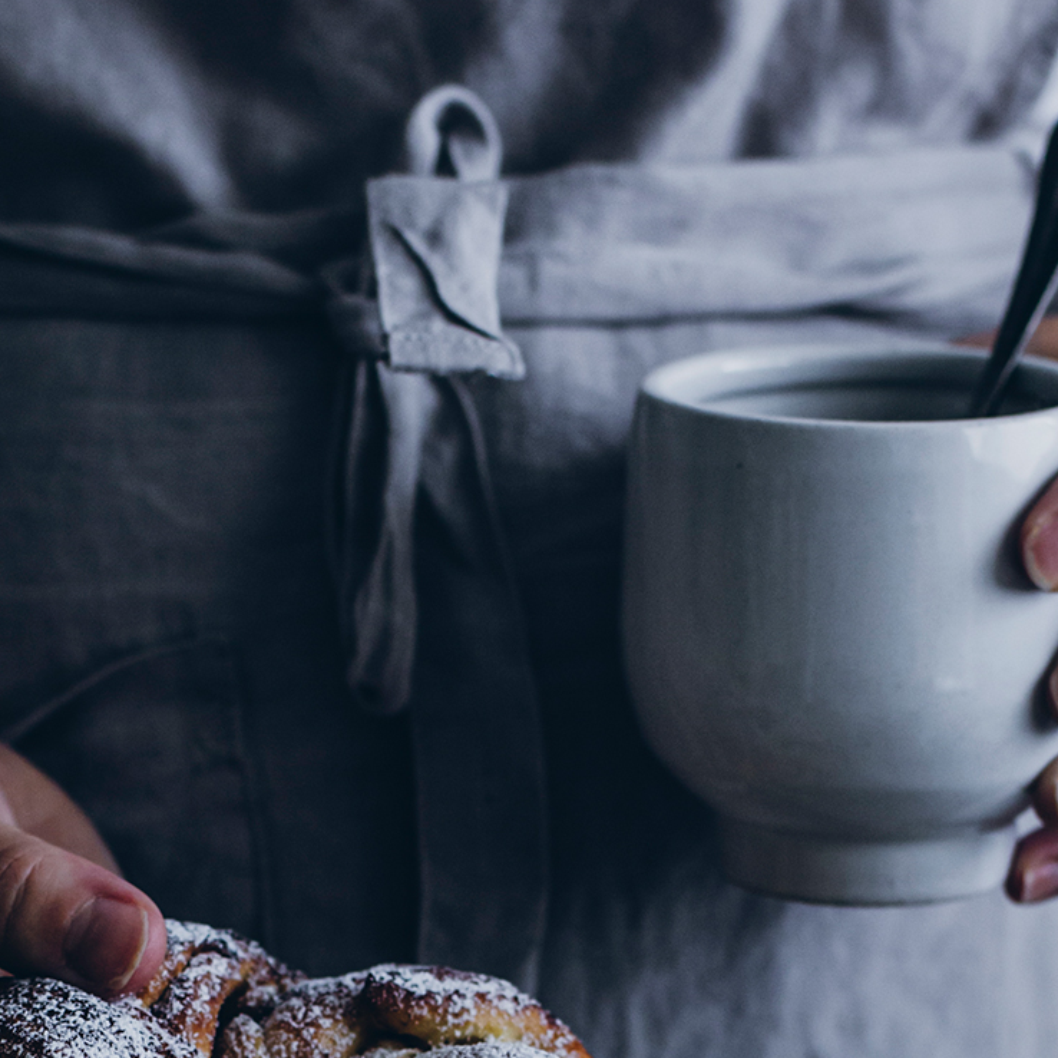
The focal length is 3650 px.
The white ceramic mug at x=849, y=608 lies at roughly 0.598 m from the camera.
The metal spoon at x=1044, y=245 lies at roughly 0.651 m from the camera.
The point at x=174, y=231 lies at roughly 0.697 m from the camera.
